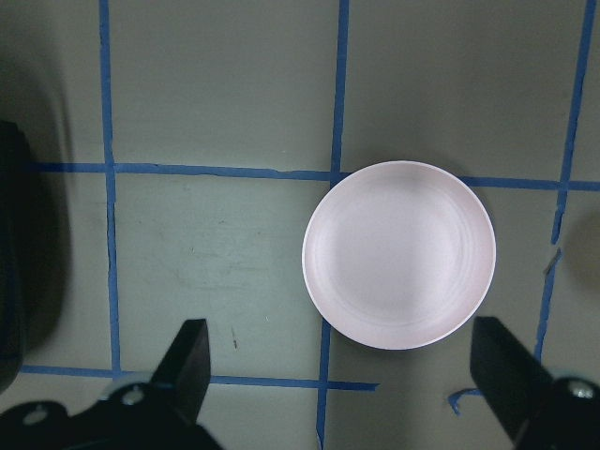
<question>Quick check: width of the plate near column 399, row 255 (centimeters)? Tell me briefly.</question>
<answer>That'd be about 19.7 centimetres.</answer>
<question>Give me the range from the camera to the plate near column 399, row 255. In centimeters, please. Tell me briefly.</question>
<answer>47.0 centimetres, roughly.</answer>
